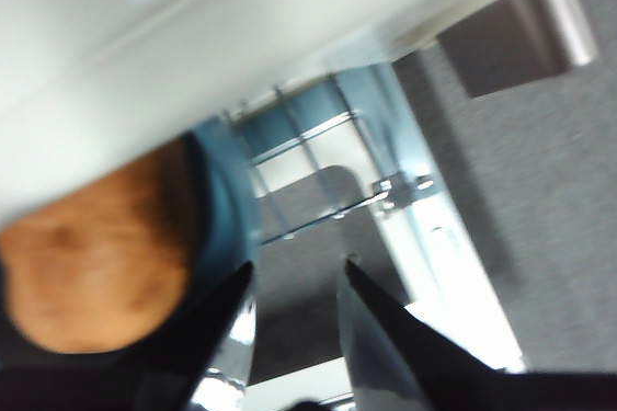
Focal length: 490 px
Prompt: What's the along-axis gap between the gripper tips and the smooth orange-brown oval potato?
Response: 1.0 centimeters.

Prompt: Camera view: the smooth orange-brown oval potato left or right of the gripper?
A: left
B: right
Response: A: left

